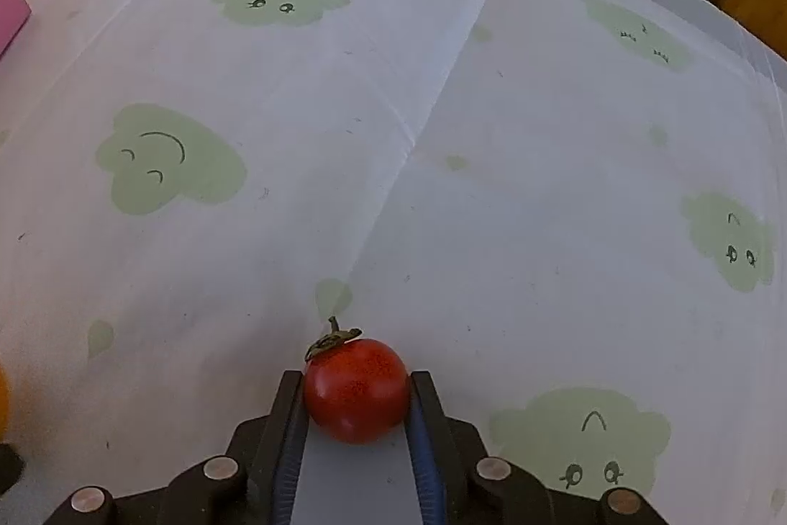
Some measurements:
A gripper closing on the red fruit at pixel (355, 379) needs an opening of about 28mm.
